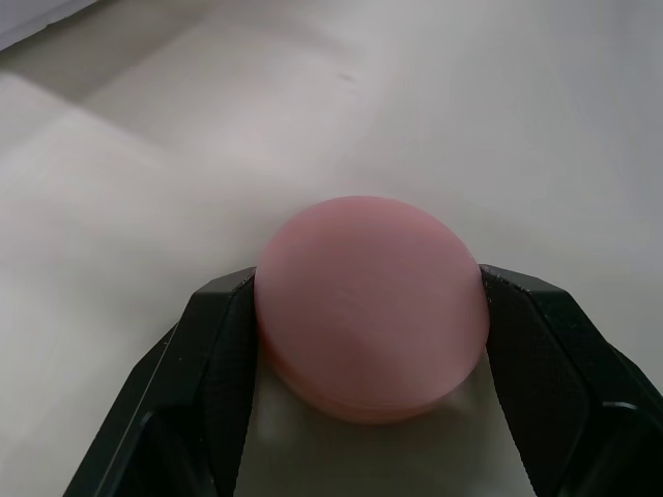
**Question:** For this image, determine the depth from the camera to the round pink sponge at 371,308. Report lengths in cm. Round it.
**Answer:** The round pink sponge at 371,308 sits about 8 cm away.

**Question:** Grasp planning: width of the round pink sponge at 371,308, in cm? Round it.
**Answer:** It measures about 5 cm.

